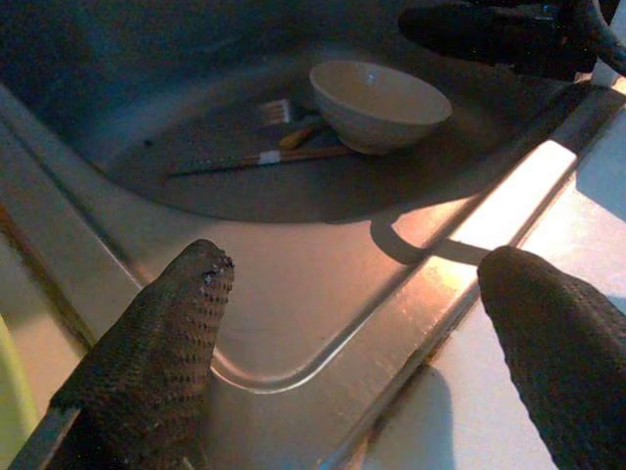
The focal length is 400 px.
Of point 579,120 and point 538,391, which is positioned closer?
point 538,391

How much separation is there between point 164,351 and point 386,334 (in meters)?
0.072

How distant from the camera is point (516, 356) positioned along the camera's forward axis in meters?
0.084

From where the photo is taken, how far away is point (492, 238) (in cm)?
14.8

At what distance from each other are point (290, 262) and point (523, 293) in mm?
80

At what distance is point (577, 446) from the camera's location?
6.4 cm

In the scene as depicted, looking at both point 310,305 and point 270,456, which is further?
point 310,305

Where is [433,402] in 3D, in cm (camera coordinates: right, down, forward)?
(3.4, 4.7, 11.5)

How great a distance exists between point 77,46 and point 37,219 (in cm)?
25.3

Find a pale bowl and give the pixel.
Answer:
(378, 104)

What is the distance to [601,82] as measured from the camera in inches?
8.81

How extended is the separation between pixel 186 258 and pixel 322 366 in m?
0.049

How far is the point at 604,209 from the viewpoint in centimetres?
17.5

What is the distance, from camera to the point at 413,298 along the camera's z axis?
0.416 ft

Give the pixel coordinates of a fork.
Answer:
[277, 112]

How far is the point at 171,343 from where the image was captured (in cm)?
6.8

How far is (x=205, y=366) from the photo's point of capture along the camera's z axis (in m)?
0.083

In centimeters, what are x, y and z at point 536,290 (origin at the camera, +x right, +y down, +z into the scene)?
(4.4, 1.0, 7.9)

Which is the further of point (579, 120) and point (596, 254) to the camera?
point (579, 120)
